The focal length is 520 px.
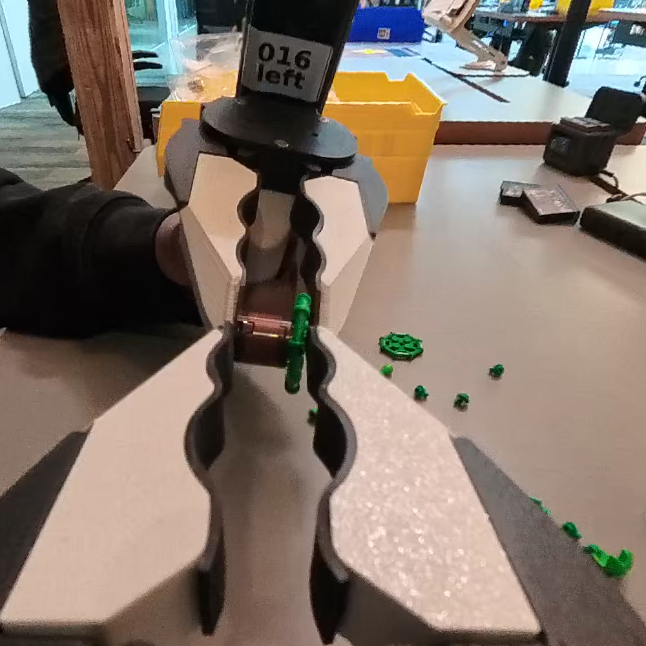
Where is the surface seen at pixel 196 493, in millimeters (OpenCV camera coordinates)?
(-20, 27, 77)

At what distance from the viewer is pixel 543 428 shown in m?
0.299

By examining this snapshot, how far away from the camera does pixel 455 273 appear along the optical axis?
0.462 meters

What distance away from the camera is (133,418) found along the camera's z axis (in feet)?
0.304

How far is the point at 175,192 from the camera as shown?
0.195 m

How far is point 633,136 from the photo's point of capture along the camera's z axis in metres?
0.881

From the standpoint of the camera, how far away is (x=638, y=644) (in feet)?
0.204

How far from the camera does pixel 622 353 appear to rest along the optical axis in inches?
14.56

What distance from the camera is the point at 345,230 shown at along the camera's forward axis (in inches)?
7.99

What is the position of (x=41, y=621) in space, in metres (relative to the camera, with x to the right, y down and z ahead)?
(-0.035, 0.037, 0.057)

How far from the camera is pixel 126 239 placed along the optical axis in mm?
330

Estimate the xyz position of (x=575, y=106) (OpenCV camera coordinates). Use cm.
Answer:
(41.9, -35.9, 98.7)
